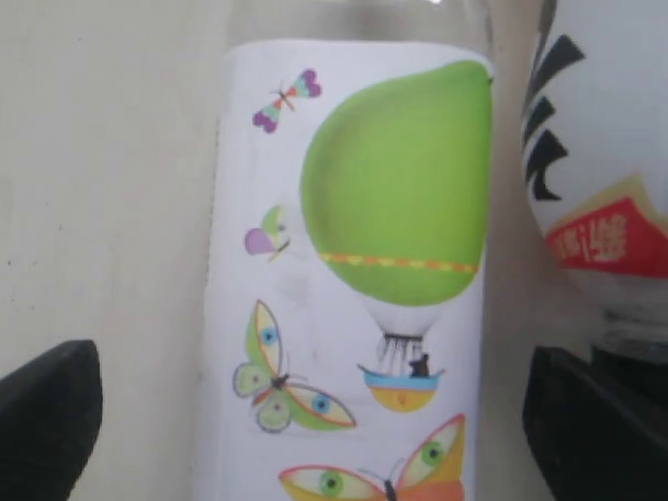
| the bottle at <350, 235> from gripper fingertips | 3.7 cm. |
